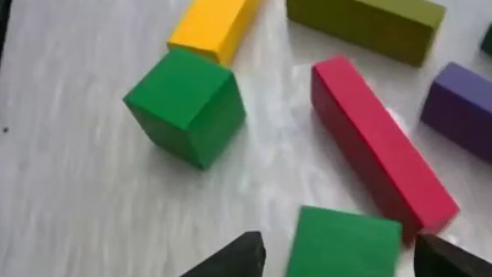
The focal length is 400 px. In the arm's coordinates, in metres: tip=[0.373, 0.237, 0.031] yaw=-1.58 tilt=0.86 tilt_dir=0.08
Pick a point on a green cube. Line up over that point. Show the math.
Green cube: pixel (342, 270)
Where the gripper would land: (346, 263)
Gap right in the image ~ -0.001 m
Gap up in the image ~ -0.002 m
Image right, in the arm's axes = (cos(yaw), sin(yaw)) = (cos(-1.58), sin(-1.58)) = (-0.009, -1.000)
Image up, in the arm's axes = (-sin(yaw), cos(yaw)) = (1.000, -0.009)
Move = gap right * image right + gap up * image up = -0.001 * (-0.009, -1.000) + (-0.002) * (1.000, -0.009) = (-0.002, 0.001) m
Goal = tip + move = (0.373, 0.237) + (-0.002, 0.001) = (0.371, 0.238) m
Length of the move = sqrt((-0.002)**2 + 0.001**2) = 0.002 m
Already lined up (within 0.02 m)? 0.002 < 0.02, so yes
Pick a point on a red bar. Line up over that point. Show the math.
Red bar: pixel (382, 147)
Where the gripper would land: (346, 263)
Gap right in the image ~ 0.015 m
Gap up in the image ~ 0.043 m
Image right, in the arm's axes = (cos(yaw), sin(yaw)) = (cos(-1.58), sin(-1.58)) = (-0.009, -1.000)
Image up, in the arm's axes = (-sin(yaw), cos(yaw)) = (1.000, -0.009)
Move = gap right * image right + gap up * image up = 0.015 * (-0.009, -1.000) + 0.043 * (1.000, -0.009) = (0.043, -0.015) m
Goal = tip + move = (0.373, 0.237) + (0.043, -0.015) = (0.416, 0.222) m
Length of the move = sqrt(0.043**2 + (-0.015)**2) = 0.046 m
Already lined up (within 0.02 m)? 0.046 >= 0.02, so no
